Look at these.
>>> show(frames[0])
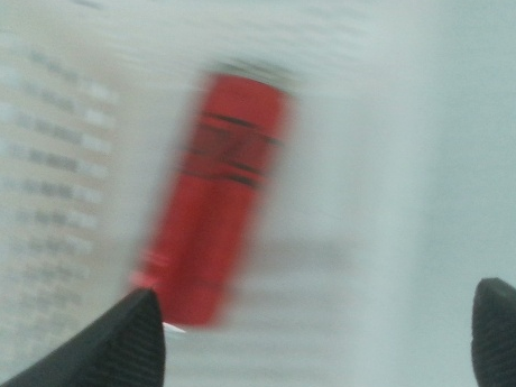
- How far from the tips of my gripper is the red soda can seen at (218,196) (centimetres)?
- Estimated at 16.2 cm.
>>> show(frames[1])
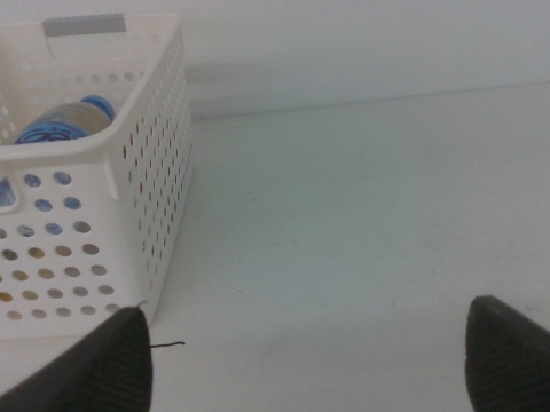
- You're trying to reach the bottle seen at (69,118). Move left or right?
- Pretty sure it's left.
